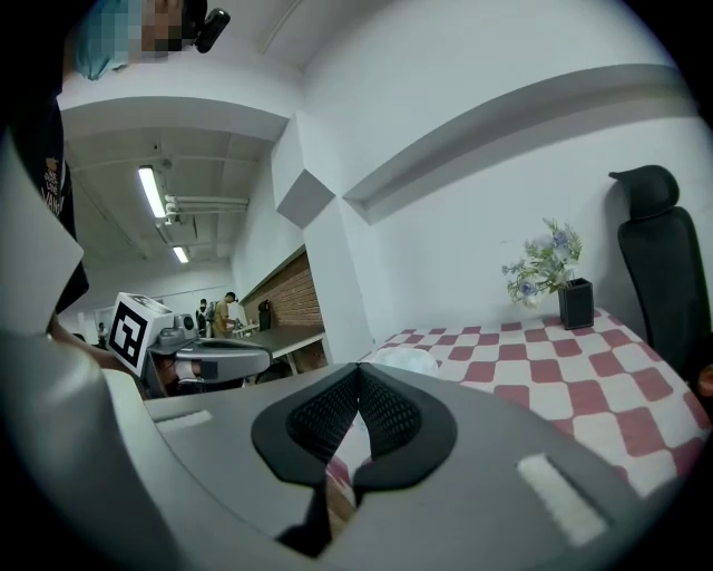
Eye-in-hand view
1. Farther one, the surface at (x=262, y=268) or the towel @ (x=407, y=360)?
the surface at (x=262, y=268)
2. Is the surface at (x=222, y=257) further back in the scene than the surface at (x=377, y=154)? Yes or no?
yes
3. Is the surface at (x=407, y=260) less than 140cm out from the lens? Yes or no?
yes
4. How far does the surface at (x=232, y=232) lie from the point of view of this shot, in cm?
358.7cm
5. I want to know how far the surface at (x=323, y=312) is from the camera. [cm]
104.7cm
6. Please tell me the depth of the surface at (x=240, y=367) as seen from the camera. [cm]
13.2cm
